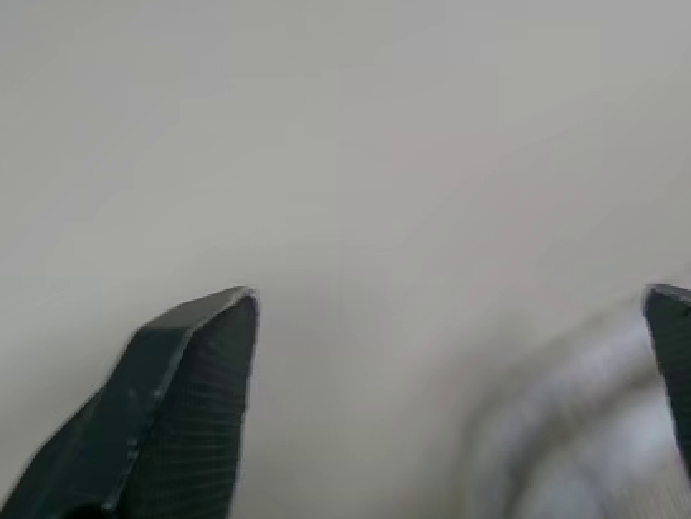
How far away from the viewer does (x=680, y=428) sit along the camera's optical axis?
90 millimetres

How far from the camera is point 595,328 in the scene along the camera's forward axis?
0.14 meters

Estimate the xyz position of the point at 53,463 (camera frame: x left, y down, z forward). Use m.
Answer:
(0.027, 0.019, 0.063)

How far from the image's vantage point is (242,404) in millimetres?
95

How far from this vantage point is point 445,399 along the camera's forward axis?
0.14 m

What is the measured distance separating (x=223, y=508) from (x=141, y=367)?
2.4 cm

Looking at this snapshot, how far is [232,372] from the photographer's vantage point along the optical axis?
0.09m

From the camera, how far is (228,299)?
0.310 ft

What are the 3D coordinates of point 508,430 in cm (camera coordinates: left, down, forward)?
(-3.3, 3.4, 12.8)

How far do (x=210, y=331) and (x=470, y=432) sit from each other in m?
0.07

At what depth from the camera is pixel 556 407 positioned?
0.421 ft

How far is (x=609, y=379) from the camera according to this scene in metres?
0.13

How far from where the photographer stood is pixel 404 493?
4.89 inches

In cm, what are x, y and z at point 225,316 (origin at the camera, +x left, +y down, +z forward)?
(1.6, 0.8, 8.8)
